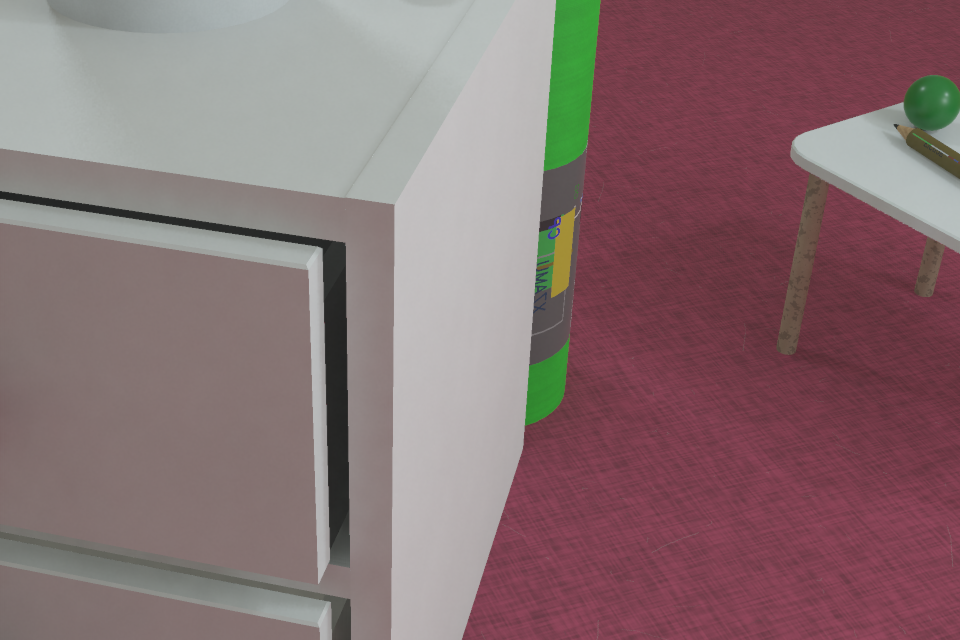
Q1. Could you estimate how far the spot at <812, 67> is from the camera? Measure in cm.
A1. 119.9 centimetres

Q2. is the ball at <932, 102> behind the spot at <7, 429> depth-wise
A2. yes

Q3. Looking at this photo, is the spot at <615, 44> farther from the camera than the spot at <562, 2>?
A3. yes

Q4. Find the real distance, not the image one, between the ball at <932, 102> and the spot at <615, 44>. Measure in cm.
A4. 49.6 centimetres

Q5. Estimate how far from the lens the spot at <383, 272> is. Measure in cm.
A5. 38.0 centimetres

